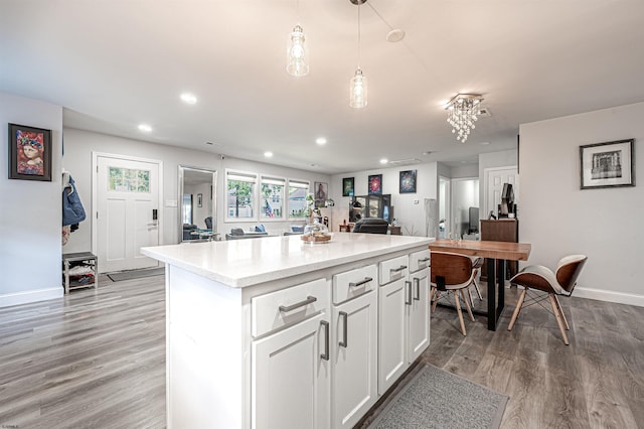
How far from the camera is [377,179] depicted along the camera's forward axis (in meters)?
8.23

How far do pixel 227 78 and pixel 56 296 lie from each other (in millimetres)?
3513

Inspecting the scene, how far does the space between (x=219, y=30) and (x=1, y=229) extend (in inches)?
140

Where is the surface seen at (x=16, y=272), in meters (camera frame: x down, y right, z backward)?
(0.69, -3.64, -3.21)

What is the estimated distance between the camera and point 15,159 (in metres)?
3.15

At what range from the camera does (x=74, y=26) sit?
1.93 m

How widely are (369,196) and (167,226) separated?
17.4 ft

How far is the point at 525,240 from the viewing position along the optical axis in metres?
4.01

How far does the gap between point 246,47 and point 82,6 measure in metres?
1.03

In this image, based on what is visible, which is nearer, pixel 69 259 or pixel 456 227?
pixel 69 259

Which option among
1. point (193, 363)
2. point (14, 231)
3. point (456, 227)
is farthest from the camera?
point (456, 227)

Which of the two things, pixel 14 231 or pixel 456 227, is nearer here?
pixel 14 231

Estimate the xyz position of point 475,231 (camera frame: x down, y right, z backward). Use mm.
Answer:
(491, 4540, -7953)

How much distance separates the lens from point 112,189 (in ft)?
15.8

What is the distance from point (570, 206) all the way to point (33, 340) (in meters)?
6.10

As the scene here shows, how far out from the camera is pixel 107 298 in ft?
11.1

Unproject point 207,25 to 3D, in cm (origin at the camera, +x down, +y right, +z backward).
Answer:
(-134, -81, -191)

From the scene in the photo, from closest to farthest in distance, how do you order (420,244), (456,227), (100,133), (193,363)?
(193,363), (420,244), (100,133), (456,227)

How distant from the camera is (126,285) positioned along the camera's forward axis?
4020mm

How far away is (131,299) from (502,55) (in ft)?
15.4

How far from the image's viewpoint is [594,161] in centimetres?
352

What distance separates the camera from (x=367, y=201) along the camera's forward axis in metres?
8.13
